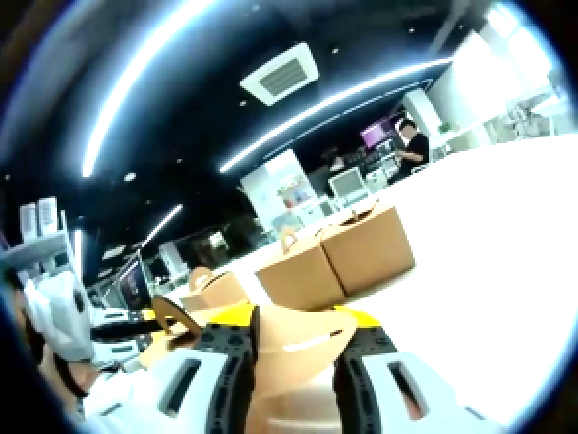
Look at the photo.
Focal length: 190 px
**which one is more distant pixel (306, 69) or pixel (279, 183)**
Pixel (279, 183)

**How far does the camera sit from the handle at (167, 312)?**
About 11 cm

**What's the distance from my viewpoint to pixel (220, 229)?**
About 481 cm

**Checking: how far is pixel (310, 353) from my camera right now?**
About 7 cm

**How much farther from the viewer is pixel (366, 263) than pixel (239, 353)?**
About 15 cm

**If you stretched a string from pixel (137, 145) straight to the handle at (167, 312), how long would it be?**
About 284 cm

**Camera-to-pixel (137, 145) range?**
About 181 cm

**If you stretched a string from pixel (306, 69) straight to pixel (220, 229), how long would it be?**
About 421 cm

